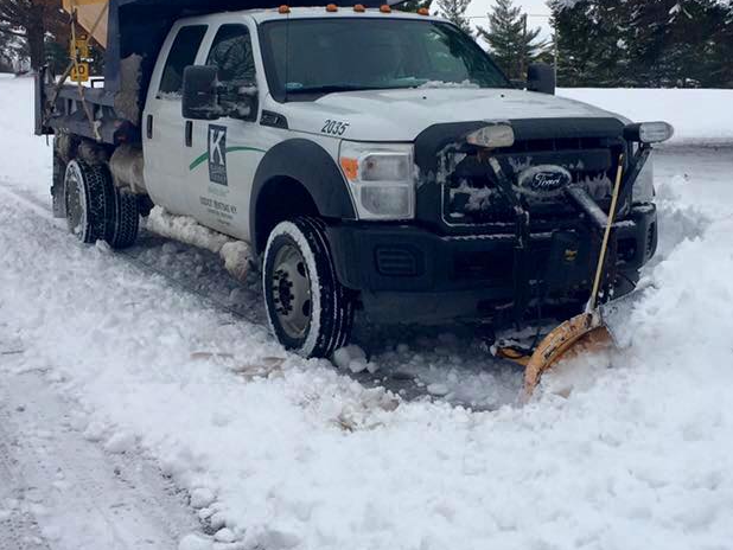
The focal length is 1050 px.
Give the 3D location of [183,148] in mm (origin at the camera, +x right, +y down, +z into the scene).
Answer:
(-1320, -910, 7535)

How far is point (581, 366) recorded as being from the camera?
492cm

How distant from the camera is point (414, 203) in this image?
5357 millimetres

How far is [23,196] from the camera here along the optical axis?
12.5 m

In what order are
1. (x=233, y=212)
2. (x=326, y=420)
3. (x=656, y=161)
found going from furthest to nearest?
(x=656, y=161)
(x=233, y=212)
(x=326, y=420)

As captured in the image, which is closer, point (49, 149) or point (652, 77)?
point (49, 149)

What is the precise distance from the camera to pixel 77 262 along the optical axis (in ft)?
28.2

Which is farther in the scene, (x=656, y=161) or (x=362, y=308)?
(x=656, y=161)

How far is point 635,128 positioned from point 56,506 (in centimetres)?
354

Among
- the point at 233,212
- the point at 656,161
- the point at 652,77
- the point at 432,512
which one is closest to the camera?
the point at 432,512

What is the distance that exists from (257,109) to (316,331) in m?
1.56

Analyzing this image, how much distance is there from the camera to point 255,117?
21.3ft

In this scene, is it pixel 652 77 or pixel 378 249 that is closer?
pixel 378 249

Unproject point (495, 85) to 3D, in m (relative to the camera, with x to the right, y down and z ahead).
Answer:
(0.86, -1.27, 7.01)

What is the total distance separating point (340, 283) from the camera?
18.6ft

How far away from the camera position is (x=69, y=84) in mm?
10123

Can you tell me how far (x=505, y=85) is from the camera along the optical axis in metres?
7.16

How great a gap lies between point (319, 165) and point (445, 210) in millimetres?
762

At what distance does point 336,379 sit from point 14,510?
1.86m

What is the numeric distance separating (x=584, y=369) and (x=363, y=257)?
1246mm

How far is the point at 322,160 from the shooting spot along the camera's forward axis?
5.64m

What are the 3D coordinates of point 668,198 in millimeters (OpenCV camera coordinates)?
(2477, -629, 8626)

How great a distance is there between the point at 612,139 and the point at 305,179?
1689 millimetres
